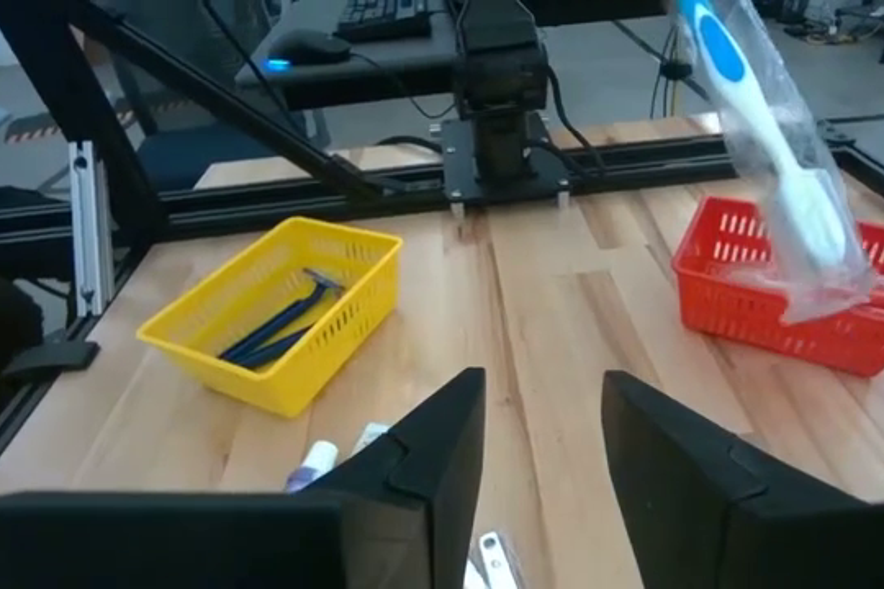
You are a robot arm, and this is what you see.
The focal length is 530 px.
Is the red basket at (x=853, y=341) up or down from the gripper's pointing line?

down

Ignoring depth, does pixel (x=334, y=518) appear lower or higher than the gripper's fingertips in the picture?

lower

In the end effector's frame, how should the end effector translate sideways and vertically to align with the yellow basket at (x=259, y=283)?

left: 0.201 m / down: 0.078 m

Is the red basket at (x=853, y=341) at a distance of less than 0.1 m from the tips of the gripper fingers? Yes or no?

no

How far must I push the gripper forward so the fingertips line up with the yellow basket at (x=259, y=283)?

0.290 m

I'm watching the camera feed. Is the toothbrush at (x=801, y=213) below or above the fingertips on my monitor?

above

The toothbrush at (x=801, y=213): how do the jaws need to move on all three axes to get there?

right: 0.083 m / up: 0.022 m / forward: 0.070 m

